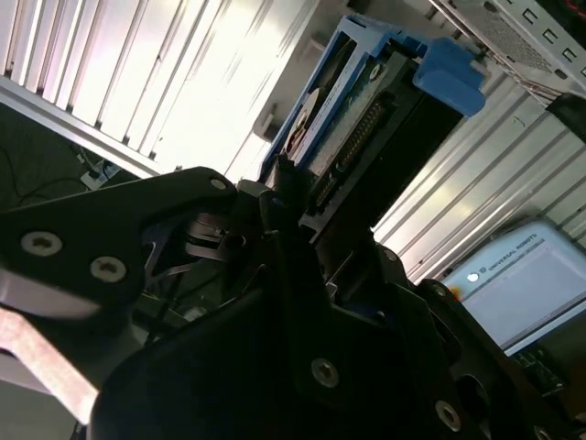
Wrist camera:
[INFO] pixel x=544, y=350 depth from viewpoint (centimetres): 181
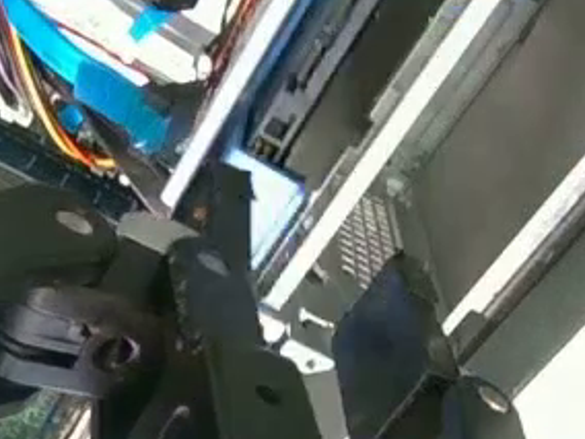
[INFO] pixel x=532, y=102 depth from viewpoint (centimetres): 28
